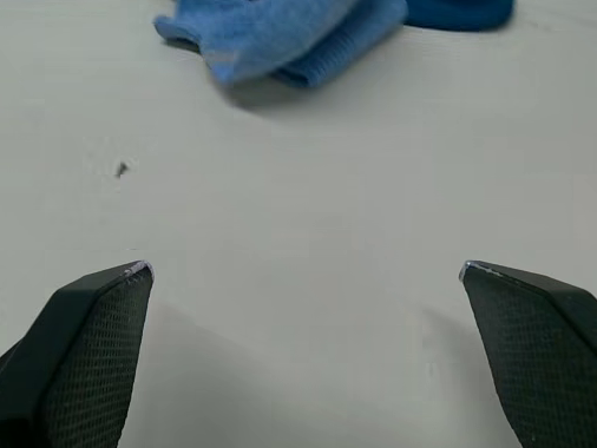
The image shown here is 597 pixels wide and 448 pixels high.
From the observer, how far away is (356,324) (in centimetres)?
12.2

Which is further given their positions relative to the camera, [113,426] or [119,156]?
[119,156]

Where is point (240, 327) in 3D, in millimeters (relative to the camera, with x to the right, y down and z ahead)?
(-15, 27, 118)

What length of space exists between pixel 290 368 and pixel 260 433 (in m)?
0.017

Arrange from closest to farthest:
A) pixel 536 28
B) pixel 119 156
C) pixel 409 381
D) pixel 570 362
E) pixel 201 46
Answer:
pixel 570 362 → pixel 409 381 → pixel 119 156 → pixel 201 46 → pixel 536 28

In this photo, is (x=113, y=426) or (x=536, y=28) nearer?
(x=113, y=426)

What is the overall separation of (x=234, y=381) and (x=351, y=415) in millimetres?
28

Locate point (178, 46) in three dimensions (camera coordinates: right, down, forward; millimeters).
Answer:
(-54, -80, 204)

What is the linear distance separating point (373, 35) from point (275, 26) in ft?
0.167

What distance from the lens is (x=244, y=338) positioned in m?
0.116

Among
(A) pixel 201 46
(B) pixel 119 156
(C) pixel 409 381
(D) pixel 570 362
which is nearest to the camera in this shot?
(D) pixel 570 362

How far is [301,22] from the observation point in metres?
0.170

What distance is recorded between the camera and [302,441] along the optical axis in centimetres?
10.2

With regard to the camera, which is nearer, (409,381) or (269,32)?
(409,381)

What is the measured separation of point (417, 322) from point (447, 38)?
0.541ft

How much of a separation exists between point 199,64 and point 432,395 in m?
0.158

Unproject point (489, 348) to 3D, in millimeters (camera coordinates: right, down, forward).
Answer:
(38, 25, 94)

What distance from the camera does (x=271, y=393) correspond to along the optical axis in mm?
108

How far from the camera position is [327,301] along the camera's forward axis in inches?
4.99

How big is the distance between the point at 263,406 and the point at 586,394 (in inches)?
2.57

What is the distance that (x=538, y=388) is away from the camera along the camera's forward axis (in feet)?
0.252

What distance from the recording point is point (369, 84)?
197 millimetres

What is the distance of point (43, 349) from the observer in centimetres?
6.0
